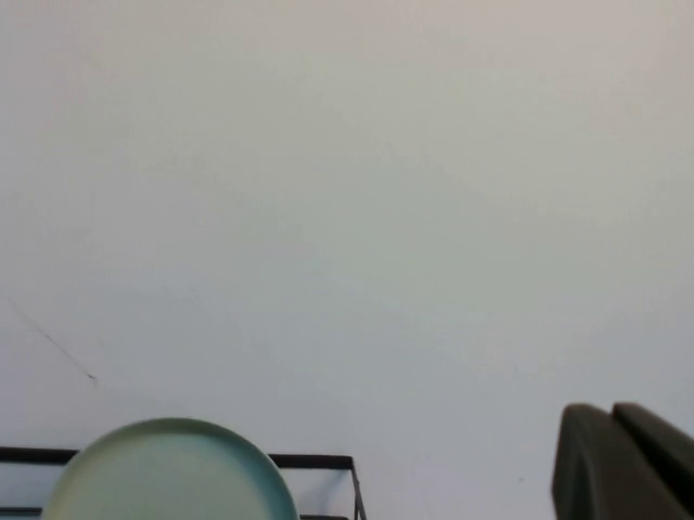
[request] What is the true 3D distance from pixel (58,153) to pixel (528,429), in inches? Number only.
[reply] 18.6
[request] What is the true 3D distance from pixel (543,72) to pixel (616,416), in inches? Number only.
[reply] 21.3
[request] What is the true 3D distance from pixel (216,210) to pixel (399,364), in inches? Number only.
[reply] 8.2
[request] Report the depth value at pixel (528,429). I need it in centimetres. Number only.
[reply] 59.8
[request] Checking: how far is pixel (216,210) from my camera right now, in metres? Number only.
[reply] 0.558
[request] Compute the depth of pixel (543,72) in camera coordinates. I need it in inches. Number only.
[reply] 23.3
